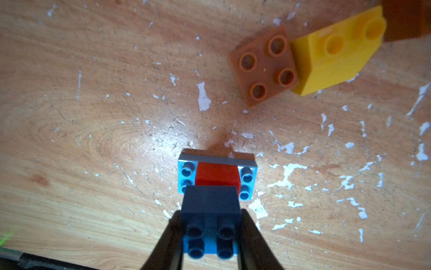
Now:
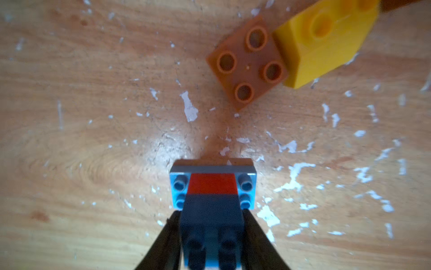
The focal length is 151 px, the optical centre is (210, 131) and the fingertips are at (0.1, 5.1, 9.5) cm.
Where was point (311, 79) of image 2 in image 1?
[316, 90]
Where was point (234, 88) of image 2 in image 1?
[250, 85]
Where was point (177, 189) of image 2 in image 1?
[183, 175]
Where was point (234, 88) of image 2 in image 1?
[250, 86]
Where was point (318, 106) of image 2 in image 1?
[317, 115]
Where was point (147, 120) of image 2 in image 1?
[162, 103]
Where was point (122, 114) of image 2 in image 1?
[139, 93]
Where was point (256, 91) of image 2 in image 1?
[268, 92]
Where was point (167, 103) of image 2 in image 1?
[183, 90]
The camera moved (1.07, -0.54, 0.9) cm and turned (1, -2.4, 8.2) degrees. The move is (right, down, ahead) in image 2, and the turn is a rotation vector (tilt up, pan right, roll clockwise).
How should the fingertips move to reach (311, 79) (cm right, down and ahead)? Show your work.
Same point in image 1: (316, 90)
Lens distortion: small
Corrected for the turn = (316, 90) rotated by (-1, 2.4, -8.2) degrees = (318, 76)
Shift in x = 318 - 311 = 7 px, too small to triangulate
Estimated depth: about 8.1 cm
Right of the camera: about 5.4 cm
Down from the camera: about -2.6 cm
From the fingertips = (right, down, depth) - fingertips = (5.4, -2.6, 8.1) - (0.1, 5.1, 9.5) = (5.3, -7.7, -1.4) cm
Is that point where the fingertips would close? no
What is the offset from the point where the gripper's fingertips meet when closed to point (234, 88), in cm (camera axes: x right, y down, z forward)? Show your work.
Same point in image 1: (250, 85)
Lens distortion: small, but non-square pixels can throw off triangulation
Estimated depth: about 7.8 cm
Right of the camera = (x - centre x) * depth / focal length = (234 - 210) * 7.8 / 151 = 1.2 cm
Down from the camera = (y - centre y) * depth / focal length = (88 - 131) * 7.8 / 151 = -2.2 cm
From the fingertips = (right, down, depth) - fingertips = (1.2, -2.2, 7.8) - (0.1, 5.1, 9.5) = (1.1, -7.3, -1.7) cm
Is that point where the fingertips would close? no
